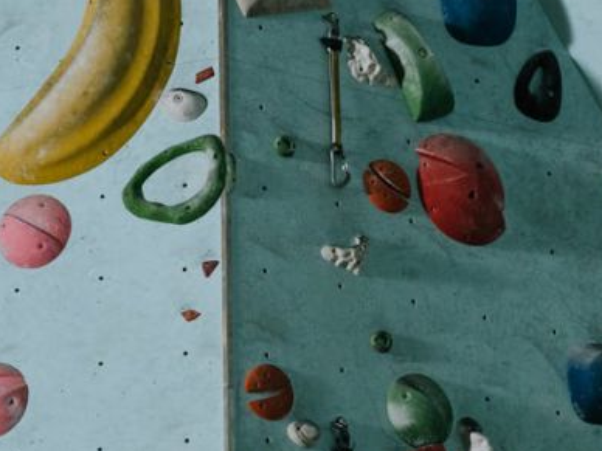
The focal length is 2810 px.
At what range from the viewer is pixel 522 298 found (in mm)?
7323

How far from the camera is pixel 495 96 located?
295 inches

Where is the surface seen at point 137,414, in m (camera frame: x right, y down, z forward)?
(-0.40, 0.46, 6.84)

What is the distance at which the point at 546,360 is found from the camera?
289 inches

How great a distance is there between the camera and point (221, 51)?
6.99m

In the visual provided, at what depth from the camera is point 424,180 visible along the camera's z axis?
7245 millimetres

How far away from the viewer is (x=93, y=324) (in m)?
6.96

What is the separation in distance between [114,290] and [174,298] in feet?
0.59

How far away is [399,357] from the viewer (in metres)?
7.08

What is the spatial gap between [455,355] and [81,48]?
123 cm

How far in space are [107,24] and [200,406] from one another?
3.40 feet

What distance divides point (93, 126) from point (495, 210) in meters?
1.07

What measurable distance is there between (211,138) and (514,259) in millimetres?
928

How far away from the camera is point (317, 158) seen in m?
7.07

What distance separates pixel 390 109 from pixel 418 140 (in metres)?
0.11

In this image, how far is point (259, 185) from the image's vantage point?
695 centimetres

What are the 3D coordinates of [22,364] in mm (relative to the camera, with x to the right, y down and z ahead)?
(-697, 349, 7010)

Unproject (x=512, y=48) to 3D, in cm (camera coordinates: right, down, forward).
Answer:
(57, -47, 757)
